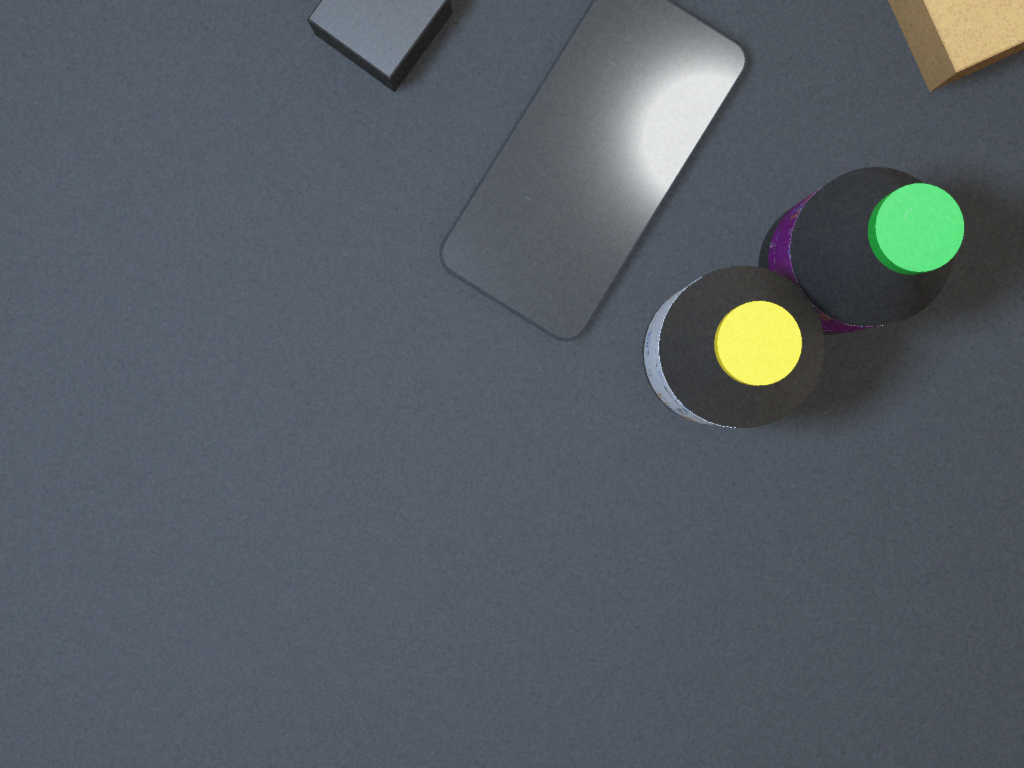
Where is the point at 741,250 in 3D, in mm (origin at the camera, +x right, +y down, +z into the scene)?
(101, -59, 1010)

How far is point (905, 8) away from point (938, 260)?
24.0 cm

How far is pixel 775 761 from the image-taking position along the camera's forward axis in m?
1.008

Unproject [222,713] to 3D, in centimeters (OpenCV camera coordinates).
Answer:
(-12.7, 14.4, 100.8)

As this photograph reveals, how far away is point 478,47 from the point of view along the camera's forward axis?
1010 millimetres

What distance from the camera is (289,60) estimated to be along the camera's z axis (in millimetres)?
1010

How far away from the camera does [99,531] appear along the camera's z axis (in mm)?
1009

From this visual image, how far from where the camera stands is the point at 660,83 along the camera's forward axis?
39.44 inches

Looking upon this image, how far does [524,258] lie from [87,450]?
209 millimetres

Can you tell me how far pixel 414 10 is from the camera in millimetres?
967

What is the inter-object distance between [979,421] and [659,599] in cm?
16.1

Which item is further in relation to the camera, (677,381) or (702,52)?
(702,52)

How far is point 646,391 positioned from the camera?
1.009 metres

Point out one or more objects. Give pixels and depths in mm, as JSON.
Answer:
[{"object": "phone", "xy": [593, 161], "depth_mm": 1002}]

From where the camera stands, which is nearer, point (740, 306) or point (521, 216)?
point (740, 306)

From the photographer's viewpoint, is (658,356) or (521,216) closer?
(658,356)

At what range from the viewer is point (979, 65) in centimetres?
97.6
